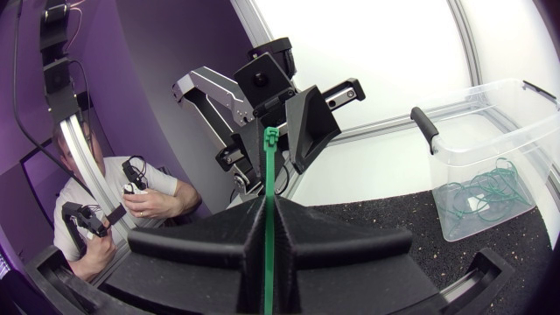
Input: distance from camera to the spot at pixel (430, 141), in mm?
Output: 166
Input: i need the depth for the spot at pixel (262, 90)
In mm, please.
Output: 243
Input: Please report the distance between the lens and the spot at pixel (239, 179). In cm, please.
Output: 43.4
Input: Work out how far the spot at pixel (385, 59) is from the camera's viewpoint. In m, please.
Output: 0.544
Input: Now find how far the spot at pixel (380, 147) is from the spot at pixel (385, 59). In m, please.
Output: 0.298
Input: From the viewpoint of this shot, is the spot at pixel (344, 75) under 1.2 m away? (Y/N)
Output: Y
